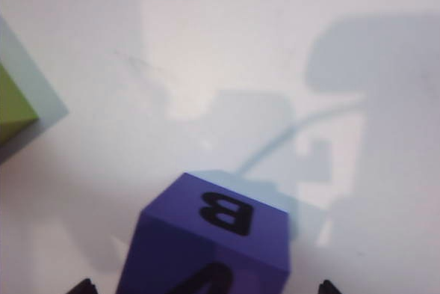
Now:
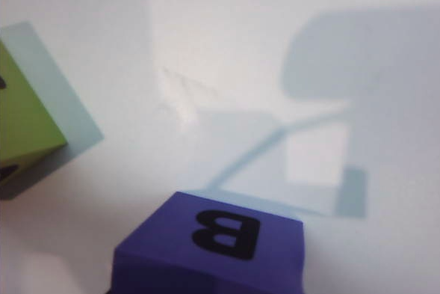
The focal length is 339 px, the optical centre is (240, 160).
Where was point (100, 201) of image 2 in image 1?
[68, 169]
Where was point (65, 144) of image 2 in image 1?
[36, 119]
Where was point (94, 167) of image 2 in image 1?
[61, 139]
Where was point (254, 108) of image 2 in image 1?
[195, 82]
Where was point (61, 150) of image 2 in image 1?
[33, 125]
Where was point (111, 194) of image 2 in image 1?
[78, 163]
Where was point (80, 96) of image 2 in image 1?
[46, 76]
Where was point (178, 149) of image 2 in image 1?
[132, 120]
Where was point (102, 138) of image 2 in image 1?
[67, 113]
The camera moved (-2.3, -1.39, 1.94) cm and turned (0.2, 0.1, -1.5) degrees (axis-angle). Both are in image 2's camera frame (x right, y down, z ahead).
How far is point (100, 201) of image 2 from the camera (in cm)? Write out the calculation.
In image 1: (68, 169)
Lens distortion: small
Without the rotation = (68, 169) rotated by (-0.2, -0.1, 1.5) degrees = (67, 166)
Shift in y = 166 - 201 = -35 px
Pixels from centre = 166 - 160 = 6 px
Depth = (focal length * move down - pixels from centre * move ahead) / shift = (339 * (-1.39) - 6 * 1.94) / (-35) = (-471.21 - 11.64) / (-35) = -482.85 / (-35) = 13.8 cm
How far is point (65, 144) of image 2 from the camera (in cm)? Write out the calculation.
In image 1: (36, 119)
Lens distortion: small
Without the rotation = (36, 119) rotated by (-0.2, -0.1, 1.5) degrees = (36, 115)
Shift in x = 36 - 65 = -29 px
Pixels from centre = 36 - 240 = -204 px
Depth = (focal length * move right - pixels from centre * move ahead) / shift = (339 * (-2.3) - (-204) * 1.94) / (-29) = (-779.7 - (-395.76)) / (-29) = -383.94 / (-29) = 13.2 cm
